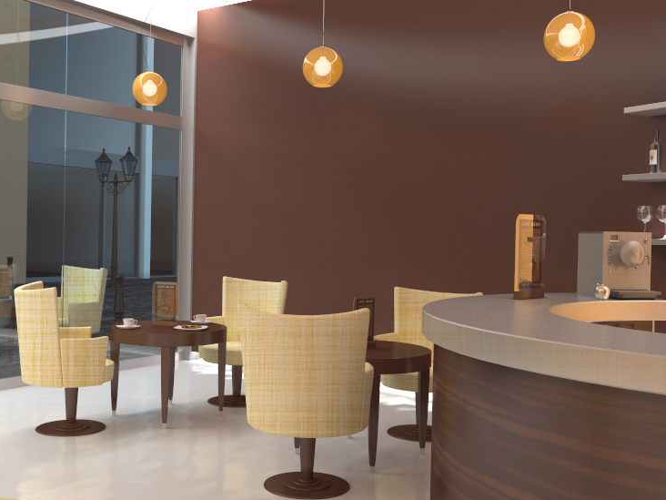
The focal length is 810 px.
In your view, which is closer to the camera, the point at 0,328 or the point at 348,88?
the point at 0,328

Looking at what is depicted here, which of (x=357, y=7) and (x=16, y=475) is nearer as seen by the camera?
(x=16, y=475)

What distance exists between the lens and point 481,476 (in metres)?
2.71

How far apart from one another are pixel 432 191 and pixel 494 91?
99 centimetres

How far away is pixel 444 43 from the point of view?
6963 millimetres

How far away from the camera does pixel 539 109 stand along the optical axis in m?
6.33

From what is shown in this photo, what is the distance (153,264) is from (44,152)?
174cm

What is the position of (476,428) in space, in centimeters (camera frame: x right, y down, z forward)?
(48, 60, 274)

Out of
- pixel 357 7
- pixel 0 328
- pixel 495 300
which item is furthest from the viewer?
pixel 357 7

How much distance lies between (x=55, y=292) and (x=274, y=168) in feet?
11.1

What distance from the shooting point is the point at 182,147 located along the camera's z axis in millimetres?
8645

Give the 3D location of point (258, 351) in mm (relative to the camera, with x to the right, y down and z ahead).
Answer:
(-388, 527, 4199)

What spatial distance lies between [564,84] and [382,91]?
1.78 meters

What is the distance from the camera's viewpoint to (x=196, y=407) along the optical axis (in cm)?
639

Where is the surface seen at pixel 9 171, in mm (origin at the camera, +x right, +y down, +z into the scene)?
(-2799, -677, 6841)

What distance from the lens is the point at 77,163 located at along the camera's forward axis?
24.5 feet

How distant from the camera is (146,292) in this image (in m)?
8.26

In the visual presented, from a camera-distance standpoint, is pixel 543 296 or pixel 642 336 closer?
pixel 642 336

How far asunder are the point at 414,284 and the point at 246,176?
7.39 feet

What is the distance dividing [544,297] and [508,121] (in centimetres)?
274

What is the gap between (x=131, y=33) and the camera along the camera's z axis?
7990 mm

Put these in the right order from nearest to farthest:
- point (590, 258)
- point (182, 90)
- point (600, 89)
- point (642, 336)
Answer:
point (642, 336) < point (590, 258) < point (600, 89) < point (182, 90)

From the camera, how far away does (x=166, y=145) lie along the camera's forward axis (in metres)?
8.46
